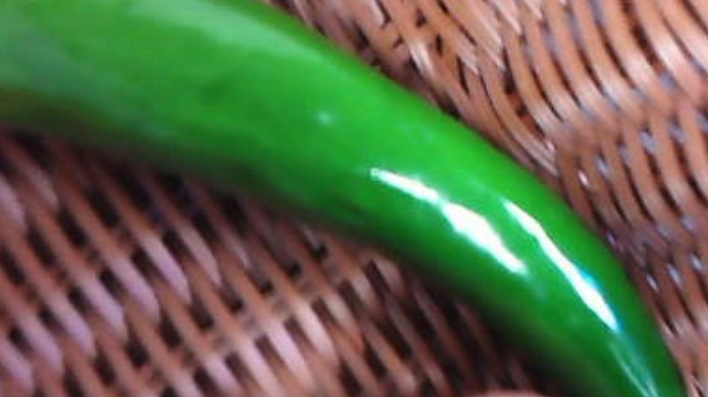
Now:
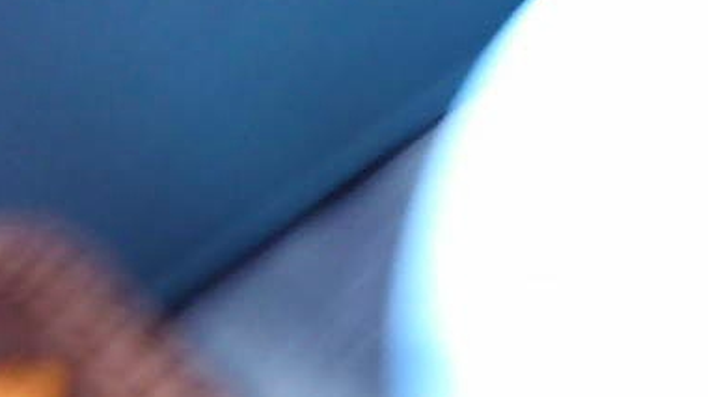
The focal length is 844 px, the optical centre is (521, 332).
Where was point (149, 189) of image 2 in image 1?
out of view
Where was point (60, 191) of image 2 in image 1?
out of view
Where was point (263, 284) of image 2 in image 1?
out of view
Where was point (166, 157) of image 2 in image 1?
out of view
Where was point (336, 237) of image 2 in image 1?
out of view
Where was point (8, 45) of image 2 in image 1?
out of view
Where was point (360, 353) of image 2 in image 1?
out of view
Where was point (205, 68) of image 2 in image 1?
out of view
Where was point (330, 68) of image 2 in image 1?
out of view
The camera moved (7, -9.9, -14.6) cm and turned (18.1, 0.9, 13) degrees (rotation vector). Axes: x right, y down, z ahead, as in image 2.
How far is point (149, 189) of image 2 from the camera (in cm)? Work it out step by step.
In image 1: out of view, so can't triangulate
Depth by eye ≈ 32.9 cm
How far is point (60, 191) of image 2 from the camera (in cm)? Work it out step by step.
In image 1: out of view, so can't triangulate
Depth by eye ≈ 32.1 cm
